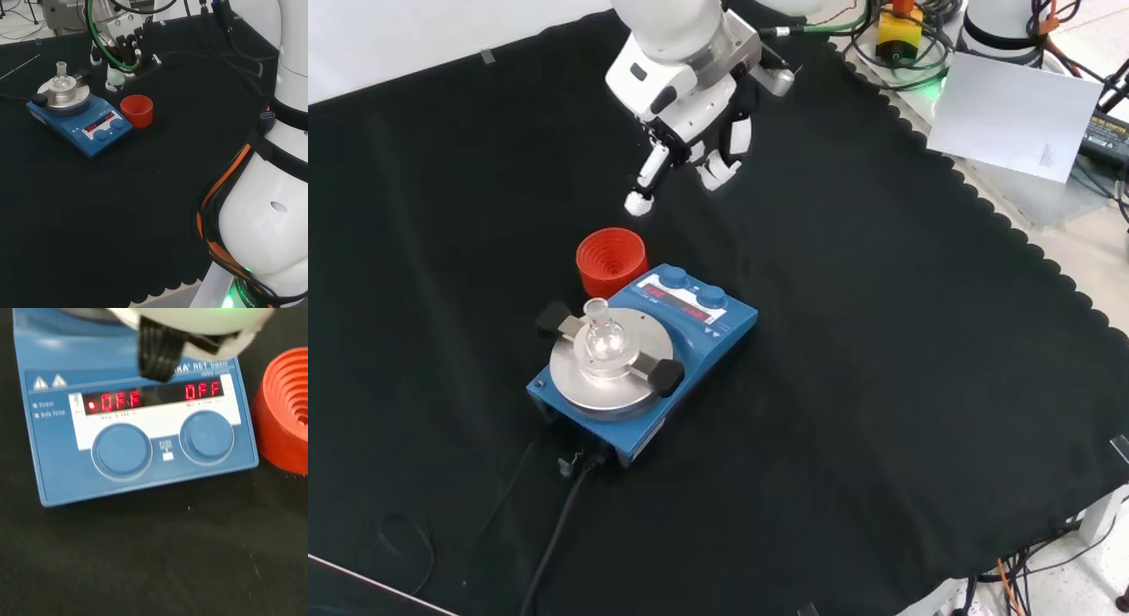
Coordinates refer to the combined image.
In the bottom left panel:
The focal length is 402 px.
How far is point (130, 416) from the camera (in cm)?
28.9
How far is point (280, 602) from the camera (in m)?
0.288
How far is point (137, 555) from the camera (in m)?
0.288
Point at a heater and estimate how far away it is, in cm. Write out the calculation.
Location: (138, 431)
Edges: (23, 404), (238, 366)
Apparent size = sqrt((238 - 23)^2 + (404 - 366)^2) = 218 px
Real size: about 15.9 cm
Depth = focal length * real size / apparent size = 402 * 15.9 / 218 = 29.3 cm
